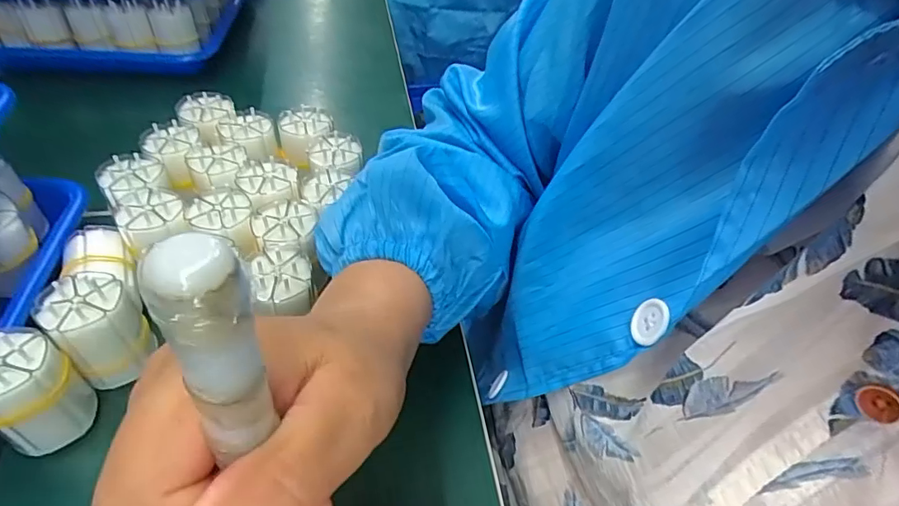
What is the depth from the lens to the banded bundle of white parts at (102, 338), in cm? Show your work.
Edges: (53, 281), (140, 375)
Real size across the view ≈ 6.8 cm
Size in pixels = √((140 - 53)² + (375 - 281)²) = 128 px
Focal length ≈ 510 px
Depth = focal length · real size / size in pixels = 510 · 6.8 / 128 = 27.1 cm
